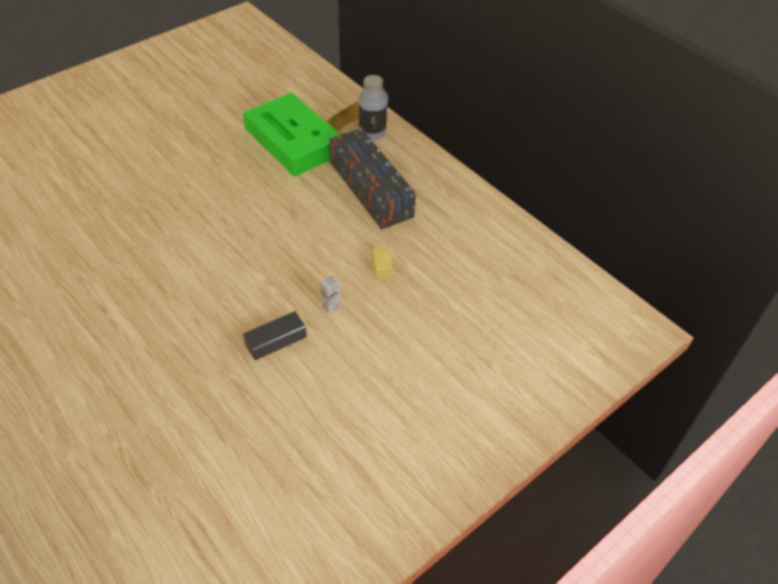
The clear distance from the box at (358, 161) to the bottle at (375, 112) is 3.6 cm.
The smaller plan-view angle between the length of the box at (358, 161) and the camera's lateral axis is 61 degrees.
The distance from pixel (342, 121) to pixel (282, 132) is 11.1 cm.
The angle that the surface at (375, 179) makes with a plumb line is 90 degrees.
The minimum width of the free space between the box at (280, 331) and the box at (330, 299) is 4.4 cm.
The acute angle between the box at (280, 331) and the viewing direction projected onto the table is 57 degrees.
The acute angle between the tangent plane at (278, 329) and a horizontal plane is 1 degree.
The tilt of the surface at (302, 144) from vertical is 89 degrees.
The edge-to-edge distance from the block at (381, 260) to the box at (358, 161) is 5.7 cm.
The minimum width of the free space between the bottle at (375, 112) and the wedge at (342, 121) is 2.0 cm.
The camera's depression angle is 50 degrees.
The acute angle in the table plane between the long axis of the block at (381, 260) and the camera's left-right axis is 81 degrees.
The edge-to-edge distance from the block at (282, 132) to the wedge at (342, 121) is 1.9 cm.
